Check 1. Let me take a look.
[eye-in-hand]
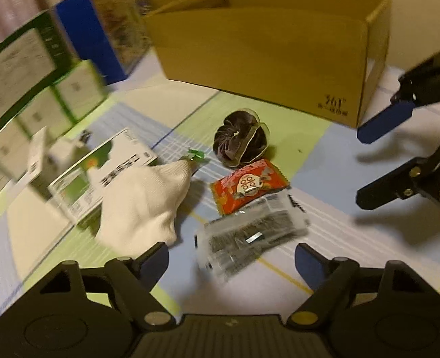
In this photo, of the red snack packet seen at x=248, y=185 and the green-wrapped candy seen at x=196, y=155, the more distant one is the green-wrapped candy.
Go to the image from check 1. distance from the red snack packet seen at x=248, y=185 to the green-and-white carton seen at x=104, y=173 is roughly 5.9 in
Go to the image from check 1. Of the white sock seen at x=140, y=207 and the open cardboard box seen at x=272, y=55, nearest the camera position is the white sock.
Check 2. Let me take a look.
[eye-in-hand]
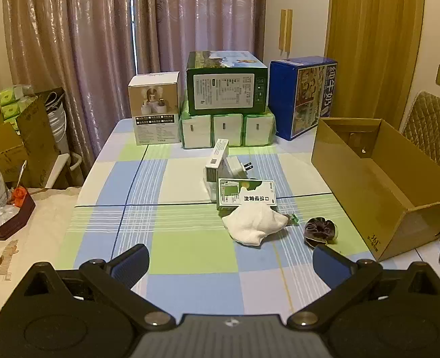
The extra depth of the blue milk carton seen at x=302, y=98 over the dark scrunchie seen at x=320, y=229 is 10.1 in.
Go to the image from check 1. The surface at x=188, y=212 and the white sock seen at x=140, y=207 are 2.0 in apart.
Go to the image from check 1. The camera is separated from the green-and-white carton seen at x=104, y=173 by 9.6 in.
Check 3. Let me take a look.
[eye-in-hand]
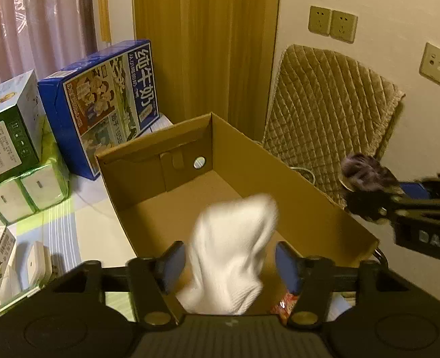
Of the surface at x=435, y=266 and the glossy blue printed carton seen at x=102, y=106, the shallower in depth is the glossy blue printed carton seen at x=102, y=106.
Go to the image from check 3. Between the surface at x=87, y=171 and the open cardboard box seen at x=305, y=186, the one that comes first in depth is the open cardboard box seen at x=305, y=186.
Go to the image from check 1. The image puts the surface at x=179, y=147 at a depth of 12.0 in.
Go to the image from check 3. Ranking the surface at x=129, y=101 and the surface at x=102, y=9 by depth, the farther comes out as the surface at x=102, y=9.
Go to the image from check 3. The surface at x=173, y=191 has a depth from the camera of 18.4 in.
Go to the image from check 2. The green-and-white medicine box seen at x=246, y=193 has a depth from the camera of 18.9 in.
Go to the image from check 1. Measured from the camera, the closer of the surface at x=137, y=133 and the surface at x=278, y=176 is the surface at x=278, y=176.
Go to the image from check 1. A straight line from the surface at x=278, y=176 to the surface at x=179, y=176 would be 3.6 in long.
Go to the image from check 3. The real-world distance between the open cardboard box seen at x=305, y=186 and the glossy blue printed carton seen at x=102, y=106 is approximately 16.3 in.
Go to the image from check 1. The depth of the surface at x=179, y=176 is 8.6 in.
